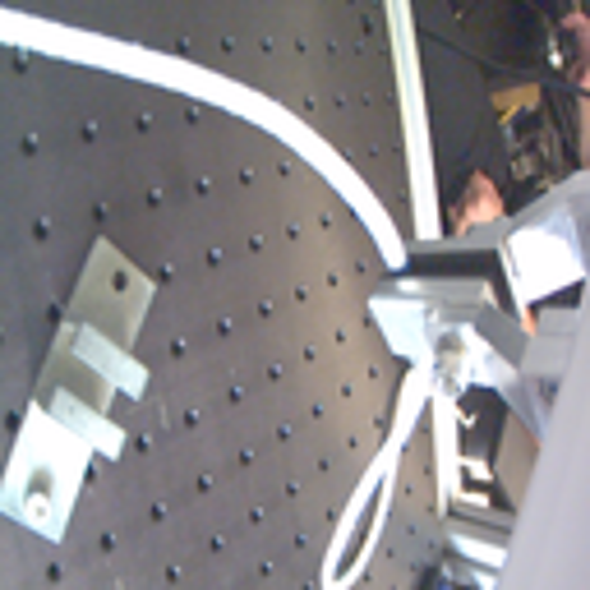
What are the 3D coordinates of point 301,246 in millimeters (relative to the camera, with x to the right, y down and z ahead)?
(6, -19, 252)

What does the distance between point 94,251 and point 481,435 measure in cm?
32.1

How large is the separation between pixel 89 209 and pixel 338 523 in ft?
0.619

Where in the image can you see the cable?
(232, 94)

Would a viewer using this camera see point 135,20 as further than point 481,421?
No

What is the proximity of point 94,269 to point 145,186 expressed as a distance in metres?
0.035

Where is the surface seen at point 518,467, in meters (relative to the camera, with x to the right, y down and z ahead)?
(0.195, 0.112, 0.375)

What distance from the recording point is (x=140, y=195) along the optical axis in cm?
19.4

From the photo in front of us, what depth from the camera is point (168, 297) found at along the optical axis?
0.664ft

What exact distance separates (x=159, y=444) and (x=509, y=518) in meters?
0.286

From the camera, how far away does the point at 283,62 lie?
0.245m

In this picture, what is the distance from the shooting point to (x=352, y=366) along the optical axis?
0.278m

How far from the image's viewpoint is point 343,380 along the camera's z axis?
0.895 ft

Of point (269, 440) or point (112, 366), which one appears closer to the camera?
point (112, 366)

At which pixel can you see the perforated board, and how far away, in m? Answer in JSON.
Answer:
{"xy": [209, 348], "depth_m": 0.216}

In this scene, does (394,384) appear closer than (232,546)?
No

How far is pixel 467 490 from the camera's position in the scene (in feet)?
1.279

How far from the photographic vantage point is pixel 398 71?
0.314 meters

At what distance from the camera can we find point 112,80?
0.606 feet
